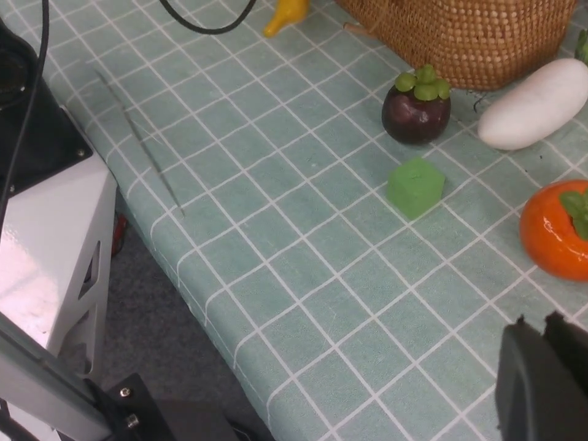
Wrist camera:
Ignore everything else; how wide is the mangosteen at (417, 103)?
Approx. 61 millimetres.
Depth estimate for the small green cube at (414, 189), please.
Approx. 471 millimetres.
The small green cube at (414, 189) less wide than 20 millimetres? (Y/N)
N.
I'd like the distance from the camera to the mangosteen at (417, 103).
Approx. 501 millimetres.
